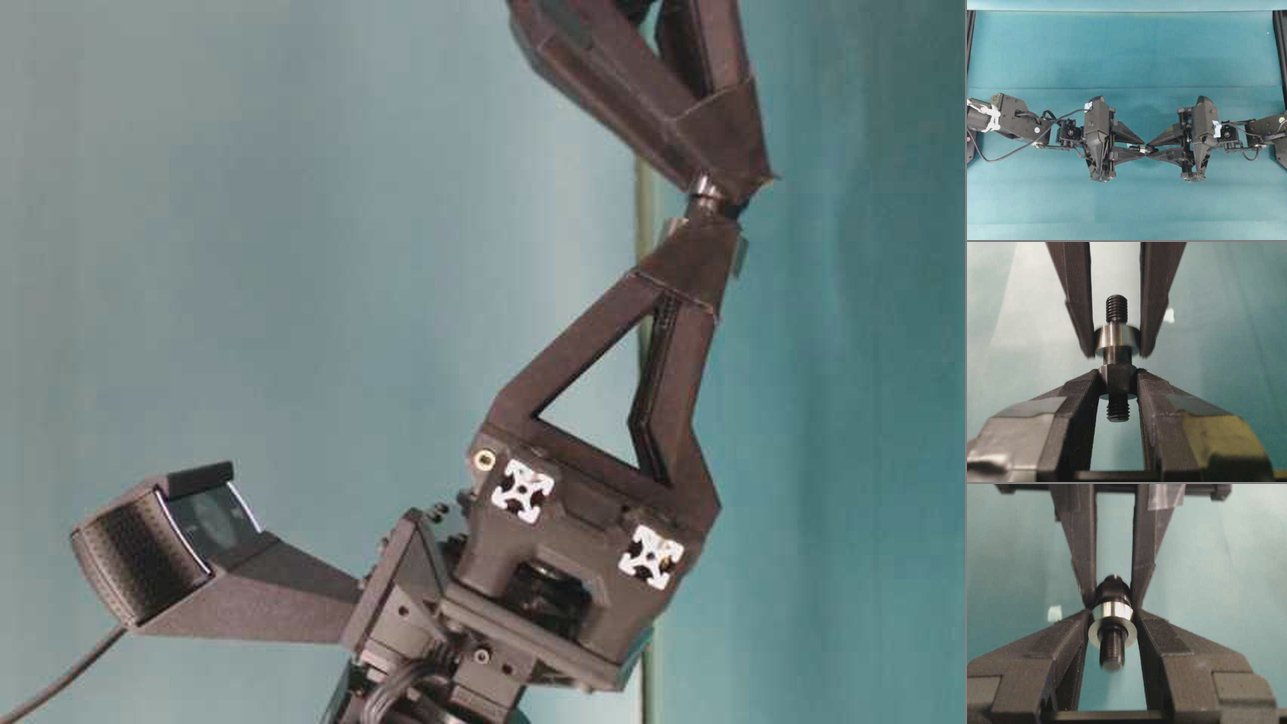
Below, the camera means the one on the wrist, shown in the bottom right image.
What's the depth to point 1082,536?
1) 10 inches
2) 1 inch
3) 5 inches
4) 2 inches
3)
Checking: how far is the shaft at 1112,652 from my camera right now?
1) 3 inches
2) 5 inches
2)
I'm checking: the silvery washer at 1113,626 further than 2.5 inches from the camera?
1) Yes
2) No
1)
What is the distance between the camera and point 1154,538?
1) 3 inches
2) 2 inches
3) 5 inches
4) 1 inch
3)
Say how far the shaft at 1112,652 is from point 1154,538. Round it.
2 inches.
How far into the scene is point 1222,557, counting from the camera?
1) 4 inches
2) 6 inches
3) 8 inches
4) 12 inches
4)
